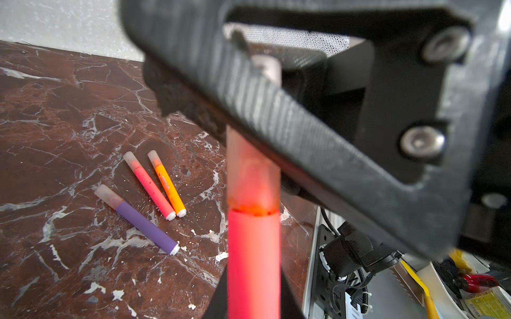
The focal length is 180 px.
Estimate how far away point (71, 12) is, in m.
0.414
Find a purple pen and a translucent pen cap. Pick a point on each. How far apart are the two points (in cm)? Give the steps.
Purple pen: at (155, 234), depth ≈ 23.9 cm
Translucent pen cap: at (103, 192), depth ≈ 24.1 cm
Difference across the image ≈ 8.7 cm
Depth difference = 24.1 - 23.9 = 0.2 cm
Total distance = √(difference across the image² + depth difference²) = √(8.7² + 0.2²) = 8.7 cm
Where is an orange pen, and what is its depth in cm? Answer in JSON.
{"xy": [176, 203], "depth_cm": 28.7}
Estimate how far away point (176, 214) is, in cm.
28.0
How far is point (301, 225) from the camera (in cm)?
44.4
